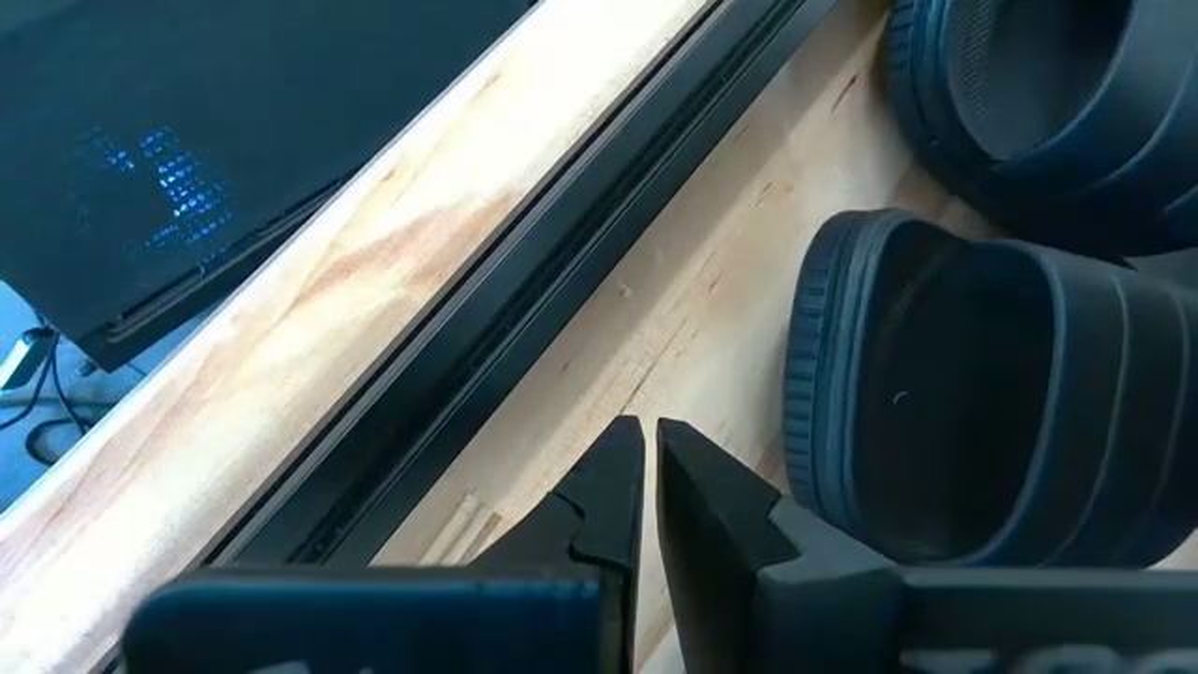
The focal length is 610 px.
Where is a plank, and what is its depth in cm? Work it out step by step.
Position in the image: (131, 506)
Edge pixels: (273, 256), (379, 359)
Span in pixels = sqrt((379 - 273)**2 + (359 - 256)**2) = 148 px
Physical span ~ 2.9 cm
Depth = focal length * physical span / span in pixels = 610 * 2.9 / 148 = 12.0 cm
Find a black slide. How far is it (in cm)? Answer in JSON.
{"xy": [925, 410], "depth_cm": 15.3}
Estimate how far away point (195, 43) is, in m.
0.399
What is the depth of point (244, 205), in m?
0.418
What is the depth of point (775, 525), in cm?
6.7
